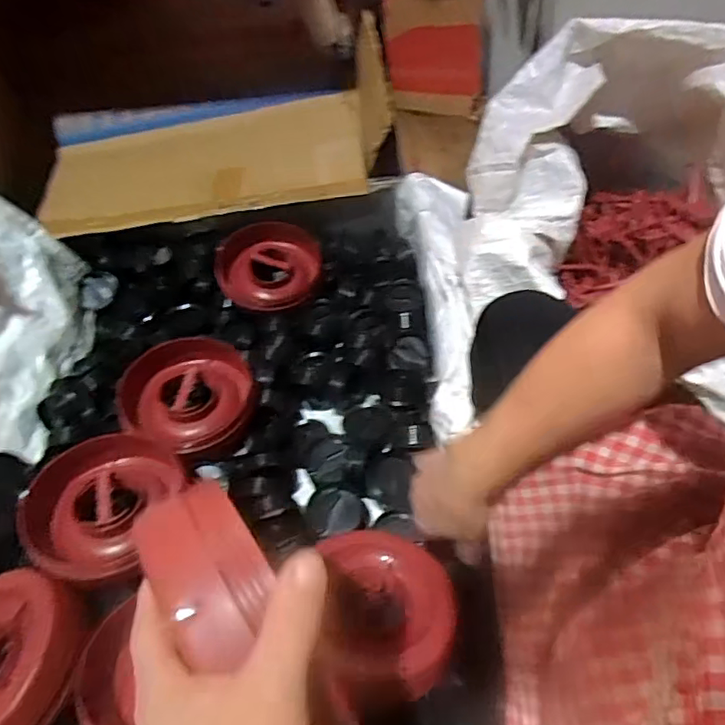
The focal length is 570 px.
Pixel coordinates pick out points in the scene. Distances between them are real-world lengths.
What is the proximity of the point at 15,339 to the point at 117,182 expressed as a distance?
322mm

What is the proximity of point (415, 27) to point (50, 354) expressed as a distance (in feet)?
2.308

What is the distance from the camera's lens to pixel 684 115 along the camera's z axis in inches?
28.20

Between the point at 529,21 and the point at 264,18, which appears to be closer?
the point at 529,21

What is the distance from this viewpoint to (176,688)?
225 millimetres

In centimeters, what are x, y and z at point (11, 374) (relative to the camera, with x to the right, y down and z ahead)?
(-48.6, 1.6, 78.8)

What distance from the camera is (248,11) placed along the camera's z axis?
1.064 metres

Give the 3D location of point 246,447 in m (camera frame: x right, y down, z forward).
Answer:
(-0.146, 0.106, 0.712)

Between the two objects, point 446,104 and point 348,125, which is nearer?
point 446,104

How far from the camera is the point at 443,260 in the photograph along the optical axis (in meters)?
0.722

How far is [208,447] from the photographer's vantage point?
671 mm

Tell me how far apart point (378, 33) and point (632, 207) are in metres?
0.491

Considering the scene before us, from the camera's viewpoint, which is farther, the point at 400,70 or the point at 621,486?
the point at 400,70

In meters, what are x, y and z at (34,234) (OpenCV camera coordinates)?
(-0.514, -0.201, 0.891)

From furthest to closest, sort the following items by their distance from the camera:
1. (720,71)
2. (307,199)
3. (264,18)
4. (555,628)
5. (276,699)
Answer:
(264,18) → (307,199) → (720,71) → (555,628) → (276,699)

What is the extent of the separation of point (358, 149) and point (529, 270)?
48.5 centimetres

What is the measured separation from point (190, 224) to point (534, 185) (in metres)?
0.546

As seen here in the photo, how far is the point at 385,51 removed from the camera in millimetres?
894

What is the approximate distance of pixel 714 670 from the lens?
25.0 cm

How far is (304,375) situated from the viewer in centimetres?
78.6

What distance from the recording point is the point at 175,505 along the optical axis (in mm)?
290

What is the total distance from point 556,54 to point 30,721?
2.827ft

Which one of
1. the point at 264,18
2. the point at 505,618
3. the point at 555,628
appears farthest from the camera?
the point at 264,18
